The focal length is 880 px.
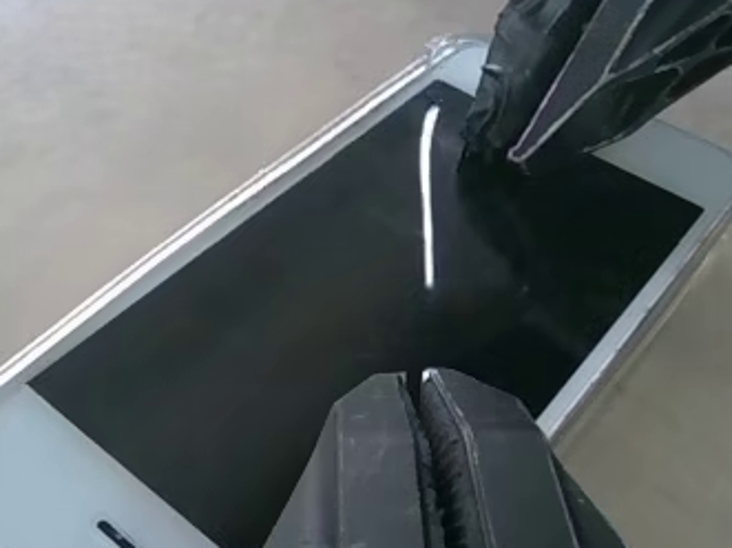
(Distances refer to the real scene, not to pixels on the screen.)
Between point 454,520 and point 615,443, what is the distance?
2.80 inches

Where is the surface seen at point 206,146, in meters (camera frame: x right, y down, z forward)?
(-0.029, -0.023, 0.160)

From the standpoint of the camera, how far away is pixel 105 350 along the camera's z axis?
11.6cm

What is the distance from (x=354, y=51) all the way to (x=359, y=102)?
2.9 cm

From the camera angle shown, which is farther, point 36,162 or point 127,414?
point 36,162

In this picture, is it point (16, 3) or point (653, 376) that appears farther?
point (16, 3)

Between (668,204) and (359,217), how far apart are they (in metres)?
0.054

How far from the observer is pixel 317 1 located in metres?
0.194

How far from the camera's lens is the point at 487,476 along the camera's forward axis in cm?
6.9

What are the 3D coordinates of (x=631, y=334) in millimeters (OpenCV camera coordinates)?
(40, 9, 133)

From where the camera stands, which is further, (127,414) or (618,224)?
(618,224)

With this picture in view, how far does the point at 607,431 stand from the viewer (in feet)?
0.432

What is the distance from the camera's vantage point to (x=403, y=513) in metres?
0.066

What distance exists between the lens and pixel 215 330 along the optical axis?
12.1cm

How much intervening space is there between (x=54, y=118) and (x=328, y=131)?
5.2cm

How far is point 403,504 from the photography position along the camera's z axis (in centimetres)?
6.7

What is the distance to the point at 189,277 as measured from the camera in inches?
4.98
